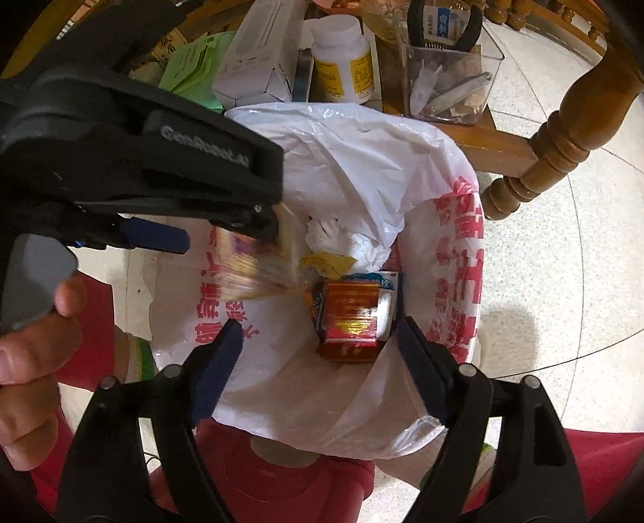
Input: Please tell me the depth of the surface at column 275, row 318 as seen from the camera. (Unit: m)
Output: 0.271 m
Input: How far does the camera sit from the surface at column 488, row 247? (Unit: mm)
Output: 320 mm
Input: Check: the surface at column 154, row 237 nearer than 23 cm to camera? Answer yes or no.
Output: Yes
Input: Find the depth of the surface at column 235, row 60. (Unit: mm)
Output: 165 mm
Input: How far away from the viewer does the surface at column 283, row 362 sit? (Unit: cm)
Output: 22.0 cm
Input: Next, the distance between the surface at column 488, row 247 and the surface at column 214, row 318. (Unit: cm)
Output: 38.1 cm
